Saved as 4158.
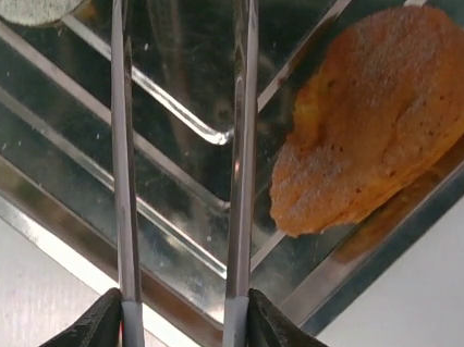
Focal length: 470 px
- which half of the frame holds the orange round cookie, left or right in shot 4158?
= right
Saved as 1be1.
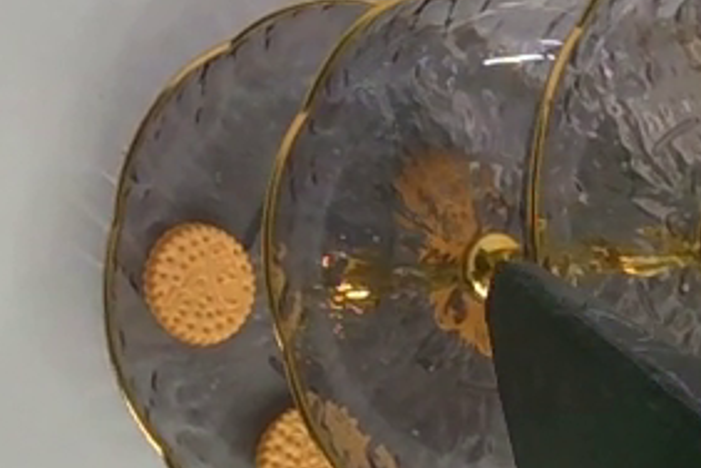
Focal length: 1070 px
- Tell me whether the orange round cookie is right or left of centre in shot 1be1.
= left
